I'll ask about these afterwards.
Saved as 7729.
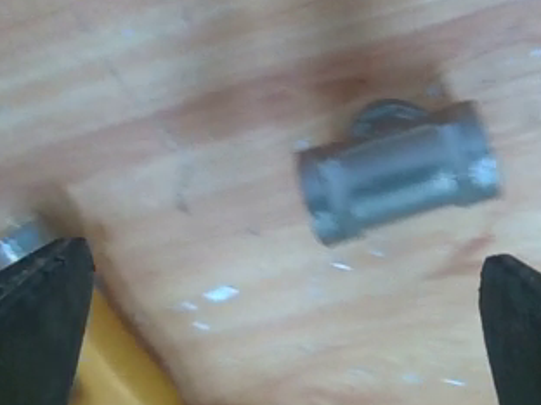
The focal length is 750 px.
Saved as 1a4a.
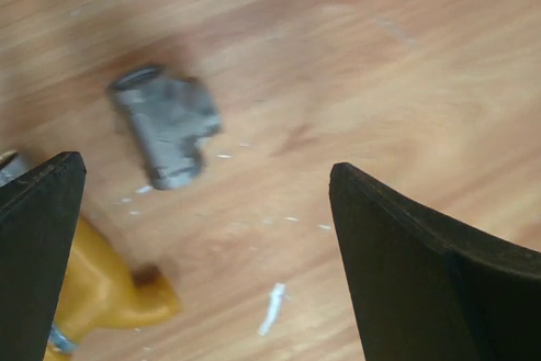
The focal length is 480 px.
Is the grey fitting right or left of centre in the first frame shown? Right
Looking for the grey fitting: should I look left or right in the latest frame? Left
